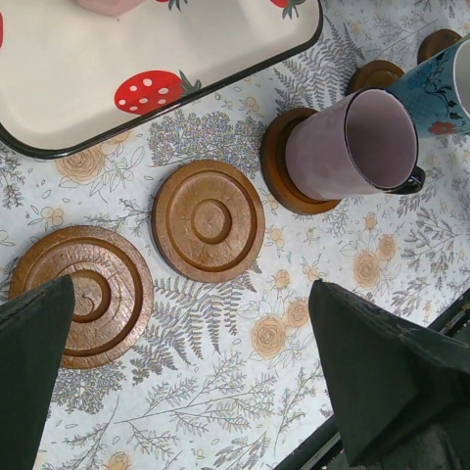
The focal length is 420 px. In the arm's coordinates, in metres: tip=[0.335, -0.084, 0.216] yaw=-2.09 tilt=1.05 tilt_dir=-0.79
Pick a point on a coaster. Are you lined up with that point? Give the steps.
Coaster: pixel (87, 254)
Spot straight below the gripper: (85, 290)
Gap right in the image ≈ 0.000 m
Gap up in the image ≈ 0.028 m
Image right, in the arm's axes = (cos(yaw), sin(yaw)) = (cos(-2.09), sin(-2.09)) = (-0.496, -0.868)
Image up, in the arm's axes = (-sin(yaw), cos(yaw)) = (0.868, -0.496)
Move = gap right × image right + gap up × image up = 0.000 × (-0.496, -0.868) + 0.028 × (0.868, -0.496) = (0.024, -0.014) m
New position = tip + move = (0.335, -0.084) + (0.024, -0.014) = (0.359, -0.098) m
Distance to move = √(0.024² + (-0.014)²) = 0.028 m
Lined up (within 0.02 m)? 0.028 ≥ 0.02, so no
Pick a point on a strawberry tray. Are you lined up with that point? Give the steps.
Strawberry tray: pixel (72, 73)
Spot straight below the gripper: (85, 290)
Gap right in the image ≈ -0.017 m
Gap up in the image ≈ 0.172 m
Image right, in the arm's axes = (cos(yaw), sin(yaw)) = (cos(-2.09), sin(-2.09)) = (-0.496, -0.868)
Image up, in the arm's axes = (-sin(yaw), cos(yaw)) = (0.868, -0.496)
Move = gap right × image right + gap up × image up = -0.017 × (-0.496, -0.868) + 0.172 × (0.868, -0.496) = (0.158, -0.071) m
New position = tip + move = (0.335, -0.084) + (0.158, -0.071) = (0.493, -0.155) m
Distance to move = √(0.158² + (-0.071)²) = 0.173 m
Lined up (within 0.02 m)? 0.173 ≥ 0.02, so no
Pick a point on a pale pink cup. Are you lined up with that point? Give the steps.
Pale pink cup: pixel (370, 149)
Spot straight below the gripper: (85, 290)
Gap right in the image ≈ 0.252 m
Gap up in the image ≈ 0.134 m
Image right, in the arm's axes = (cos(yaw), sin(yaw)) = (cos(-2.09), sin(-2.09)) = (-0.496, -0.868)
Image up, in the arm's axes = (-sin(yaw), cos(yaw)) = (0.868, -0.496)
Move = gap right × image right + gap up × image up = 0.252 × (-0.496, -0.868) + 0.134 × (0.868, -0.496) = (-0.009, -0.285) m
New position = tip + move = (0.335, -0.084) + (-0.009, -0.285) = (0.326, -0.369) m
Distance to move = √((-0.009)² + (-0.285)²) = 0.285 m
Lined up (within 0.02 m)? 0.285 ≥ 0.02, so no
